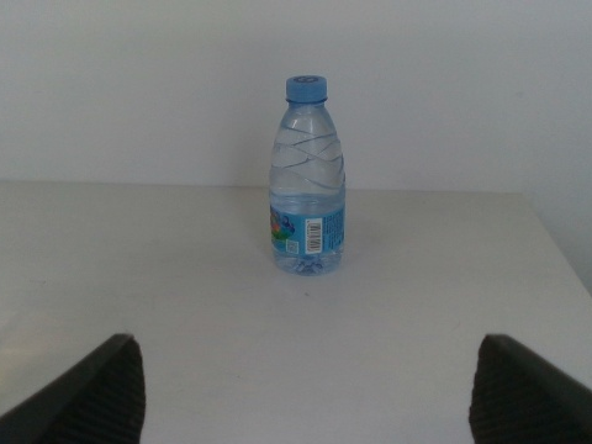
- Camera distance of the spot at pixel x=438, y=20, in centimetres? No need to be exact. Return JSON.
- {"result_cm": 57}
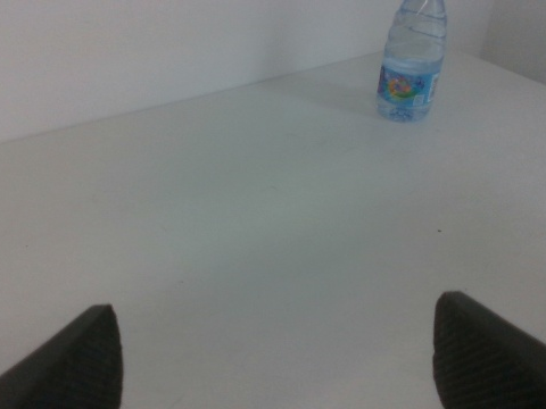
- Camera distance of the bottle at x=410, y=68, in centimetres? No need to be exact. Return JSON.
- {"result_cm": 57}
